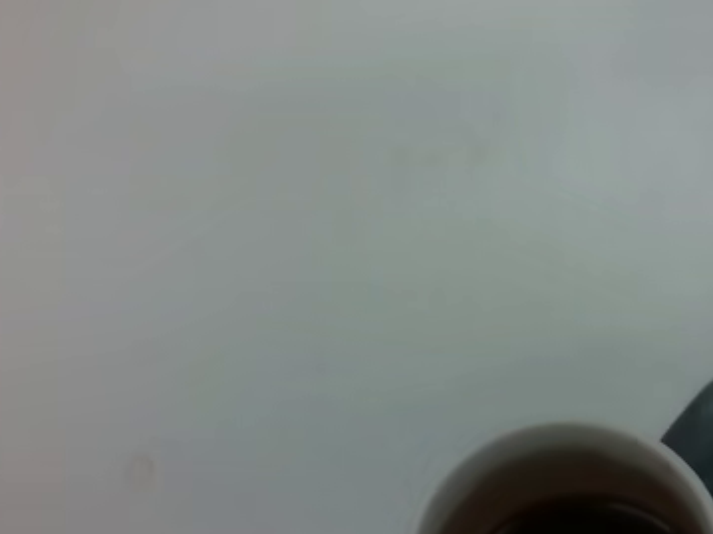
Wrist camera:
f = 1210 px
Relative to the camera, the spot at (483, 201) sits at a depth of 444 millimetres.
In this photo, of the spot at (257, 4) and the spot at (6, 505), the one closer to the camera is the spot at (6, 505).
Measured point to point, the spot at (6, 505) and the spot at (257, 4) are 228 millimetres apart.
From the viewpoint of this photo, the spot at (138, 477) is 428 millimetres away.
